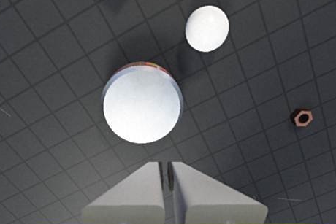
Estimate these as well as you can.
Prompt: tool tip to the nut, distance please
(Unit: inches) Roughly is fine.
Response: About 9 in.

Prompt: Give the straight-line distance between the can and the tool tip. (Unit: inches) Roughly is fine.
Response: Around 4 in, I'd say.

